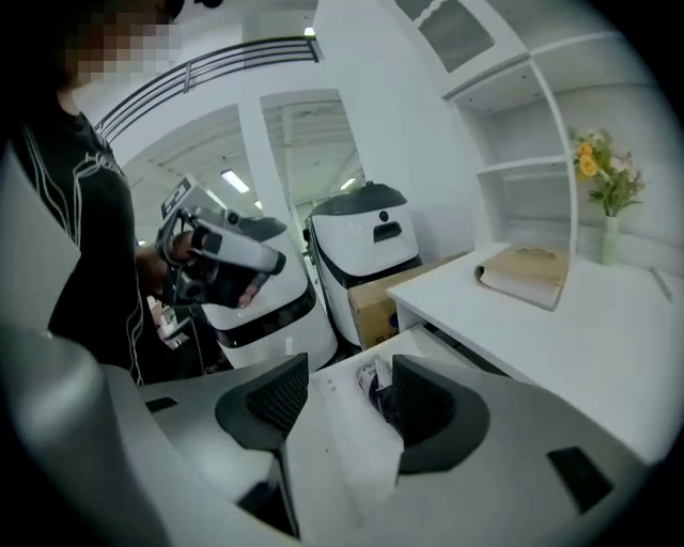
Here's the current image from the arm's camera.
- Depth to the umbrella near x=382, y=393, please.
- 26.6 cm.
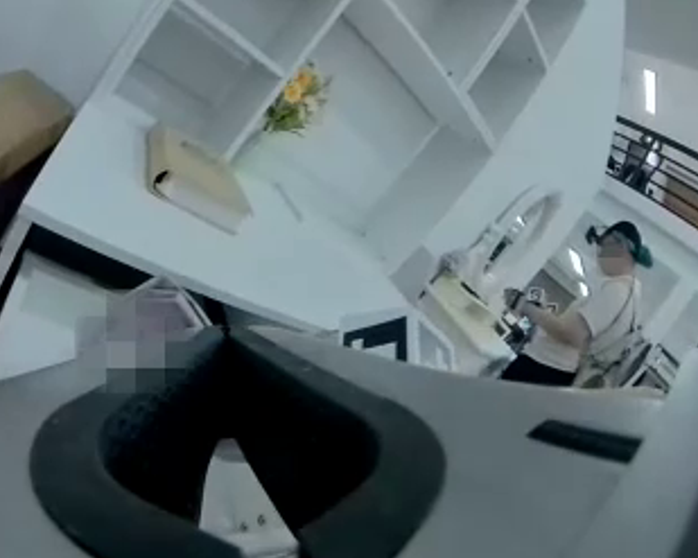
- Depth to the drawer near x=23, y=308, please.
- 26.7 cm.
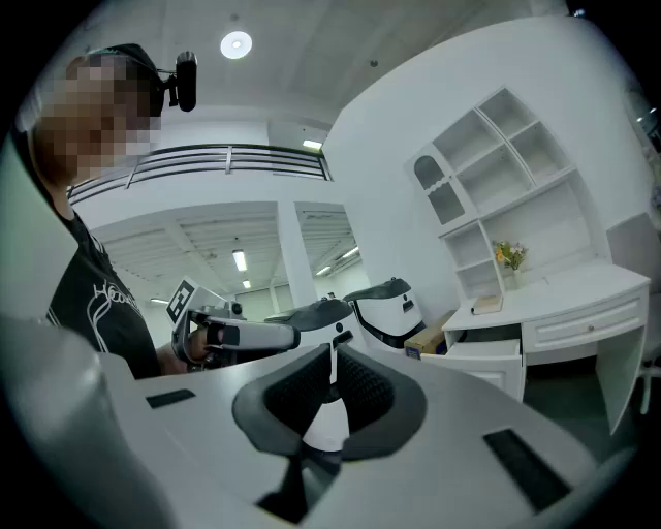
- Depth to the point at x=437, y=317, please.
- 126.5 cm.
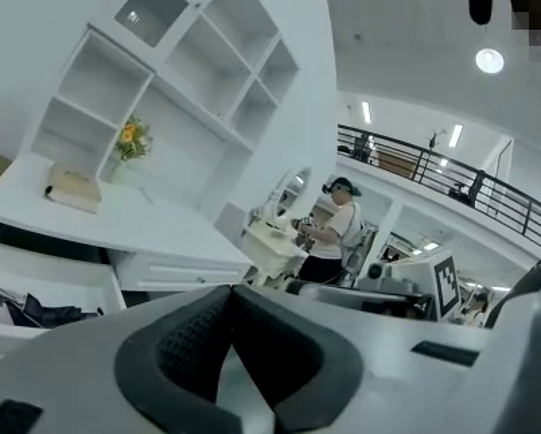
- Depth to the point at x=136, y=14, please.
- 38.9 cm.
